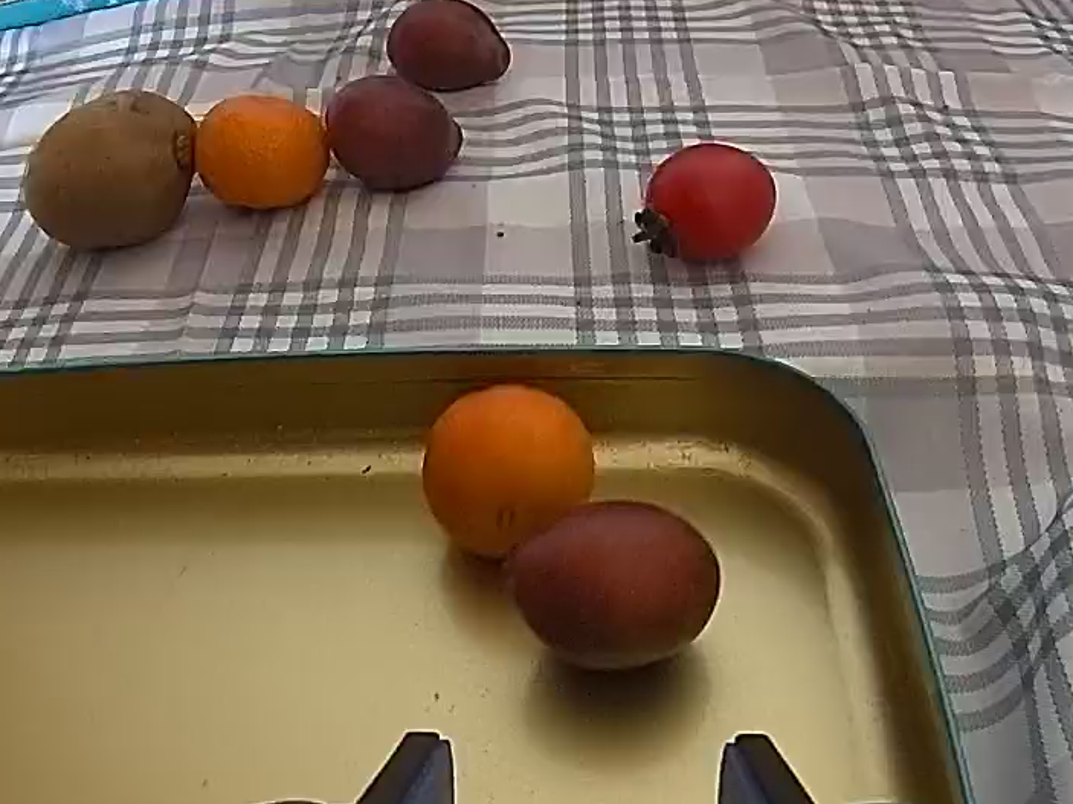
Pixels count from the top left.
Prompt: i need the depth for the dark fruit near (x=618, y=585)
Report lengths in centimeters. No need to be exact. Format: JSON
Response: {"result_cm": 23}

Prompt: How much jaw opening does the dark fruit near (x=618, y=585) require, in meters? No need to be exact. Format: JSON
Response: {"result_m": 0.04}

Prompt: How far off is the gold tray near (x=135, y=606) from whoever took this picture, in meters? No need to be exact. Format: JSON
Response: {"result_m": 0.26}

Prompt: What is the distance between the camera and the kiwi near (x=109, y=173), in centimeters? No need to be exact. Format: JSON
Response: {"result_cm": 31}

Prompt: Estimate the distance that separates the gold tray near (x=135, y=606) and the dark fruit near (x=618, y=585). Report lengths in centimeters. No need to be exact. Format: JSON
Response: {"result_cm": 12}

